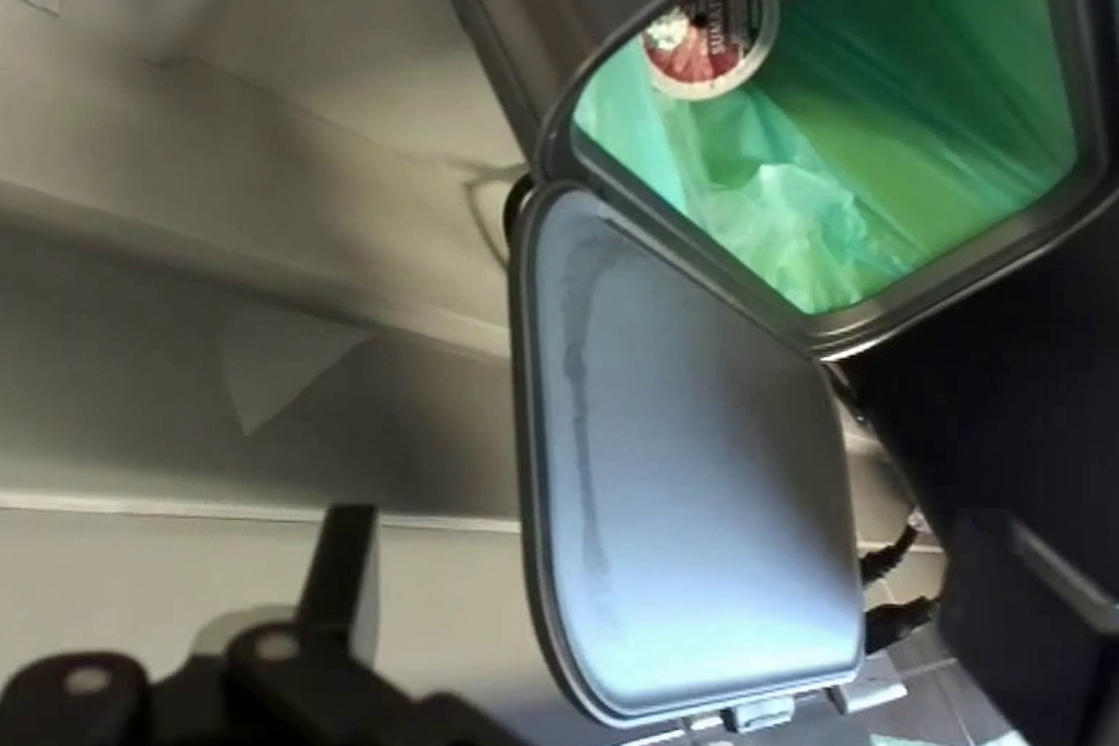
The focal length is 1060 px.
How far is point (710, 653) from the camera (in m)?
0.245
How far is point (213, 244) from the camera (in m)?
0.381
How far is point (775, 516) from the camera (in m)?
0.300
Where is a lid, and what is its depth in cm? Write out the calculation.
Position in the image: (684, 458)
Edges: (658, 249), (707, 709)
Apparent span = √((707 - 658)² + (709 - 249)²) = 463 px
Physical span ≈ 10.9 cm
Depth = focal length · physical span / apparent span = 1060 · 10.9 / 463 = 25.0 cm
